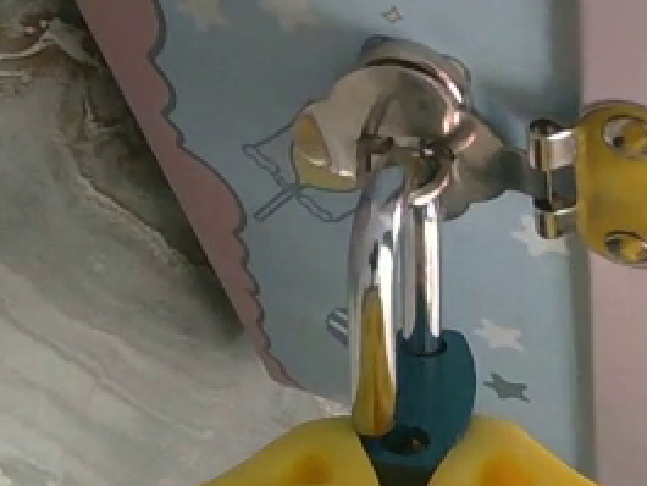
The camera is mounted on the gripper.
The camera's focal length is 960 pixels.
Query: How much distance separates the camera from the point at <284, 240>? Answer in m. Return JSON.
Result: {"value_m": 0.131}
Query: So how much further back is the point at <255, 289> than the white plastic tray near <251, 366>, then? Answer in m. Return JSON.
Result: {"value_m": null}
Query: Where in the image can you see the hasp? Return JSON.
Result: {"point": [616, 181]}
